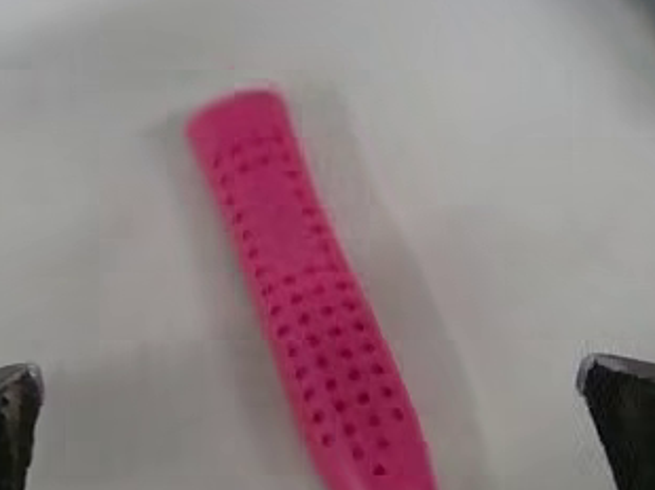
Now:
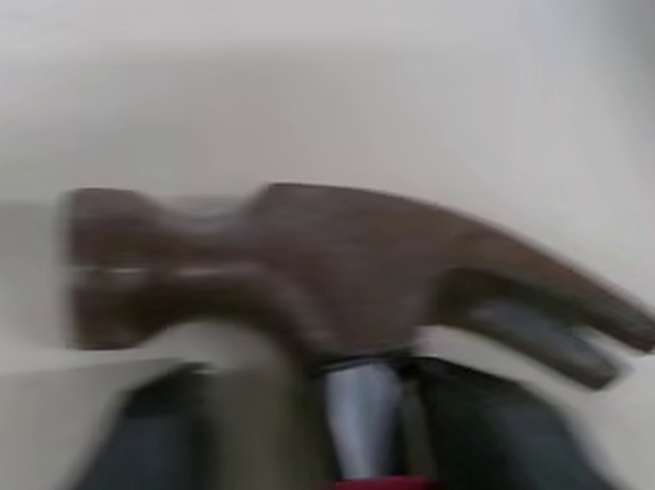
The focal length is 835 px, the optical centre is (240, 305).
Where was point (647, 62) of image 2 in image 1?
out of view
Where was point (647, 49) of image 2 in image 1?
out of view
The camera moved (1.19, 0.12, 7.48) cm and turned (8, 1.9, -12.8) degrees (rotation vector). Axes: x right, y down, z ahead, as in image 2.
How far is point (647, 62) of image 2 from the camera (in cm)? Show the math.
In image 1: out of view, so can't triangulate
Depth ≈ 14.6 cm
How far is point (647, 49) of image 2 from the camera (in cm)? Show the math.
In image 1: out of view, so can't triangulate
Depth ≈ 14.8 cm
